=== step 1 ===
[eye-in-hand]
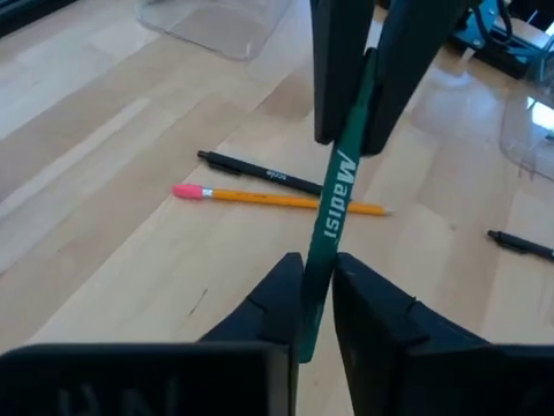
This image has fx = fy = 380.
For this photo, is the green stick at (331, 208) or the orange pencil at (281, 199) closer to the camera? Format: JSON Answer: {"value": "green stick"}
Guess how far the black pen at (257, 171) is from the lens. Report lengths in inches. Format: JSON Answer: {"value_in": 13.4}
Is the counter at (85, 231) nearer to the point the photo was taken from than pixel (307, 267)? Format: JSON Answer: {"value": false}
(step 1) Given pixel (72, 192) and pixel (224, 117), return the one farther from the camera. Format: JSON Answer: {"value": "pixel (224, 117)"}
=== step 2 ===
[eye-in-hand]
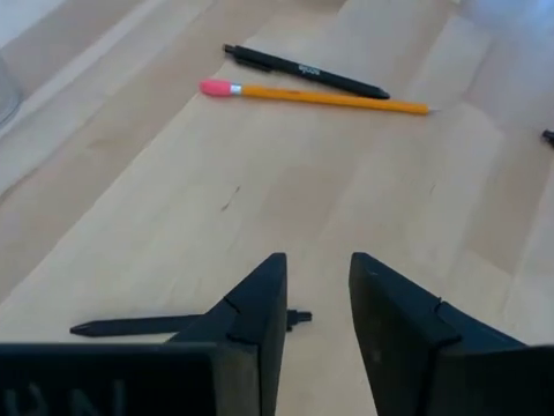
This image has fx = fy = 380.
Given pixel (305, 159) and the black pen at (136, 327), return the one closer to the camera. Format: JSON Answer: {"value": "black pen at (136, 327)"}
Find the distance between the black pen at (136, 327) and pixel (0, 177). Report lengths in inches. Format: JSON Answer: {"value_in": 5.5}
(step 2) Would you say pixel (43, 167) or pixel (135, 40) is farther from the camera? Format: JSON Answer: {"value": "pixel (135, 40)"}
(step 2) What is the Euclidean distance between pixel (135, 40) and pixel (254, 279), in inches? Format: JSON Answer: {"value_in": 11.6}
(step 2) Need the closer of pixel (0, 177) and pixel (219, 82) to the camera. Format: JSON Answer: {"value": "pixel (0, 177)"}
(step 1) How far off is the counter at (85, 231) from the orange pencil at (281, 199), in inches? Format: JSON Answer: {"value_in": 6.2}
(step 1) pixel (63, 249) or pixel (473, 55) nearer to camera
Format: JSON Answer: {"value": "pixel (63, 249)"}
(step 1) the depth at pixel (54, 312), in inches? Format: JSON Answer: {"value_in": 9.9}
